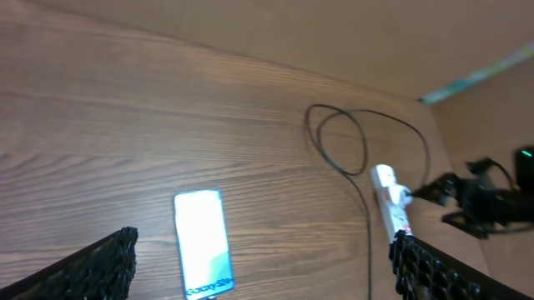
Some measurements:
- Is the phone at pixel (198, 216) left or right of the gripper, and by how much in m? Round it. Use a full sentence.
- The lateral move that lines the hand up with the phone is 0.11 metres left.
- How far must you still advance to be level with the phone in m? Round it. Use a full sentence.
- The approach-axis offset between the TCP and the phone is 0.27 metres.
